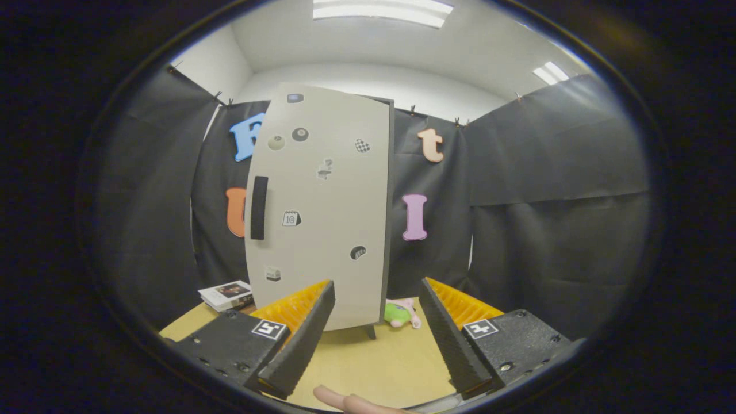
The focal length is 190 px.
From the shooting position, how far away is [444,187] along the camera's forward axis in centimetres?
115.1

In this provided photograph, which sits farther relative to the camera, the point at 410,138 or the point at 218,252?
the point at 410,138

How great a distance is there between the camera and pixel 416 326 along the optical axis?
2.004 ft

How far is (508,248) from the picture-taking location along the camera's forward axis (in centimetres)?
85.7

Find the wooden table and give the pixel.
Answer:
(374,362)

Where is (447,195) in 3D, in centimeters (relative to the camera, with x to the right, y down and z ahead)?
(47.6, -13.8, 115.3)

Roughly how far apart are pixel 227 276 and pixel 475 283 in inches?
60.24

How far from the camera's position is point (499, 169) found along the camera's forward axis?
0.94 meters

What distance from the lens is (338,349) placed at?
452mm

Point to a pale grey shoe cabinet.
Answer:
(322,207)

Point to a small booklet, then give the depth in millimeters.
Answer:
[227, 295], 505 millimeters

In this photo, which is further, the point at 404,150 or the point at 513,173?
the point at 404,150

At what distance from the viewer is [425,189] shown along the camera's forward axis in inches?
44.08

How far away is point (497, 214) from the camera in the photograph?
963 millimetres

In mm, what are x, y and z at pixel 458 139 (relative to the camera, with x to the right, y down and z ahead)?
(640, -647, 1214)

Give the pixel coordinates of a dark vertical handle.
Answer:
(259,207)

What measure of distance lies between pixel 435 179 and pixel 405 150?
283mm

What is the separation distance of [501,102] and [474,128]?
1.06m

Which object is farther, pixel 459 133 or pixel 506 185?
pixel 459 133

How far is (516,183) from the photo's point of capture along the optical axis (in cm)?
82.8

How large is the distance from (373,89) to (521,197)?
135.4cm
